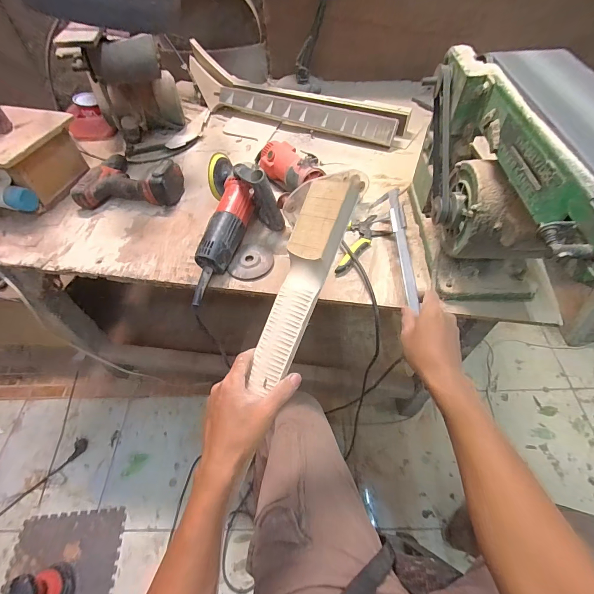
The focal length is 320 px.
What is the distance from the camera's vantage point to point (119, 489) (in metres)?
0.994

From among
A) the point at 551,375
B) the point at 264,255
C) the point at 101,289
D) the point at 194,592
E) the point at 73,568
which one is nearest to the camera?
the point at 194,592

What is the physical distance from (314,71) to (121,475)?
1455mm

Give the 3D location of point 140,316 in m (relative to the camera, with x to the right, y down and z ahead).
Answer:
(-0.677, 0.085, 1.371)

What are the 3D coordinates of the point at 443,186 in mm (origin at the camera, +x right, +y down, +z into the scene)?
(218, -164, 472)

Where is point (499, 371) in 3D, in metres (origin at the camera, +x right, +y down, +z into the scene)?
(0.743, 0.271, 1.163)

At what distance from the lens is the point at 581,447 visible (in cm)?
101.5

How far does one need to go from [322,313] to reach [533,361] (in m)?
0.795

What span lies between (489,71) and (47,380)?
1.576 metres

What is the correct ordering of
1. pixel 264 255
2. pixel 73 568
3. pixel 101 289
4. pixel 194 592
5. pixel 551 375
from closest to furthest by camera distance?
pixel 194 592, pixel 264 255, pixel 73 568, pixel 551 375, pixel 101 289

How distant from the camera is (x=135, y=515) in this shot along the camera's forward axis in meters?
0.972

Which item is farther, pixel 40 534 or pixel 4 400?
pixel 4 400

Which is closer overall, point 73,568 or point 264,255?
point 264,255

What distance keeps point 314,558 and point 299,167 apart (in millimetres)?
662

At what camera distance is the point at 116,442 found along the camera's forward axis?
3.510ft

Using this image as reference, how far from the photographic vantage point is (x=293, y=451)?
0.575 meters

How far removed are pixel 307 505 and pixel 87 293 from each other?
121.7 cm

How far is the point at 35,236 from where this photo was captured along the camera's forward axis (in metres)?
0.654

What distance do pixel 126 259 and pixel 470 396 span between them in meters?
0.608

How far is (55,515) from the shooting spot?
0.954 m

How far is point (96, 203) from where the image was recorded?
68.7 centimetres

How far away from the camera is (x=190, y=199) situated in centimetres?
71.1

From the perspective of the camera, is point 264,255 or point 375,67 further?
point 375,67
